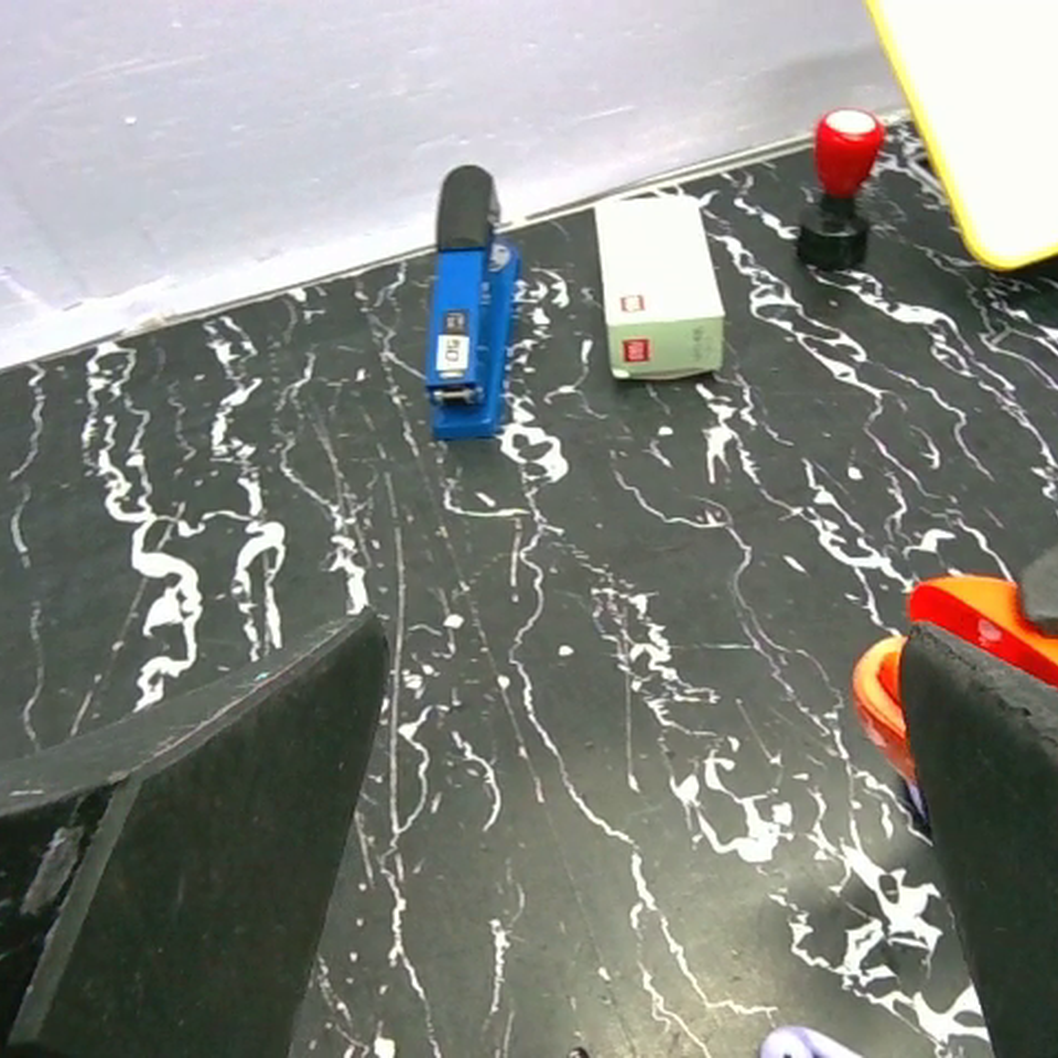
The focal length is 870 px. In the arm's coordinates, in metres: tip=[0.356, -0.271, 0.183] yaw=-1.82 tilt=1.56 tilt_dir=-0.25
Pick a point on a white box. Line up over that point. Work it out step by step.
White box: at (660, 296)
Where the gripper would land: (650, 920)
Gap right in the picture ≈ 0.004 m
Gap up in the picture ≈ 0.272 m
Picture right, in the arm's axes = (cos(yaw), sin(yaw)) = (cos(-1.82), sin(-1.82)) = (-0.247, -0.969)
Picture up, in the arm's axes = (-sin(yaw), cos(yaw)) = (0.969, -0.247)
Move = gap right * picture right + gap up * picture up = 0.004 * (-0.247, -0.969) + 0.272 * (0.969, -0.247) = (0.263, -0.071) m
Target = tip + move = (0.356, -0.271) + (0.263, -0.071) = (0.619, -0.342) m
Distance to move = sqrt(0.263^2 + (-0.071)^2) = 0.272 m
Lined up already (within 0.02 m)? 0.272 >= 0.02, so no
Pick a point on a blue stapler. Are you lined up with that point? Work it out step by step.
Blue stapler: at (479, 265)
Where the gripper would land: (650, 920)
Gap right in the picture ≈ -0.085 m
Gap up in the picture ≈ 0.289 m
Picture right, in the arm's axes = (cos(yaw), sin(yaw)) = (cos(-1.82), sin(-1.82)) = (-0.247, -0.969)
Picture up, in the arm's axes = (-sin(yaw), cos(yaw)) = (0.969, -0.247)
Move = gap right * picture right + gap up * picture up = -0.085 * (-0.247, -0.969) + 0.289 * (0.969, -0.247) = (0.301, 0.011) m
Target = tip + move = (0.356, -0.271) + (0.301, 0.011) = (0.657, -0.260) m
Distance to move = sqrt(0.301^2 + 0.011^2) = 0.301 m
Lined up (within 0.02 m)? 0.301 >= 0.02, so no
